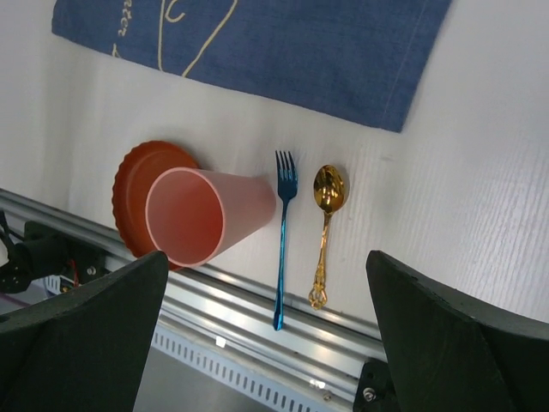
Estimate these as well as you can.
Q1. Robot, is the plate at (149, 159) under 5.8 in from your finger tips? Answer in JSON.
A1. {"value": false}

Q2. For alignment with the fork at (286, 171), is a rightward move of the end effector required? Answer in JSON.
A2. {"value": true}

Q3. Please say distance from gripper finger tip until the spoon at (328, 186). (in inches) Answer in JSON.
A3. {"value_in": 8.0}

Q4. What is the distance between the camera and the fork at (286, 171)? (in inches) Answer in JSON.
A4. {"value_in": 14.7}

